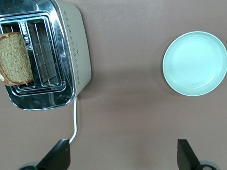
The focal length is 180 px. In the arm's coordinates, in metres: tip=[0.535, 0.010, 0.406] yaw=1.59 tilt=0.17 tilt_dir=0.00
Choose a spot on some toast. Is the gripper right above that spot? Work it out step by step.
Toast: pixel (13, 58)
Going straight down, the gripper lands at: (132, 59)
Offset right in the picture ≈ -0.234 m
Offset up in the picture ≈ 0.045 m
Picture right, in the arm's axes = (cos(yaw), sin(yaw)) = (cos(1.59), sin(1.59)) = (-0.019, 1.000)
Picture up, in the arm's axes = (-sin(yaw), cos(yaw)) = (-1.000, -0.019)
Move = offset right · picture right + offset up · picture up = -0.234 · (-0.019, 1.000) + 0.045 · (-1.000, -0.019) = (-0.041, -0.235) m
Target = tip + move = (0.535, 0.010) + (-0.041, -0.235) = (0.494, -0.225) m
Length of the move = √((-0.041)² + (-0.235)²) = 0.239 m
Lined up (within 0.02 m)? 0.239 ≥ 0.02, so no
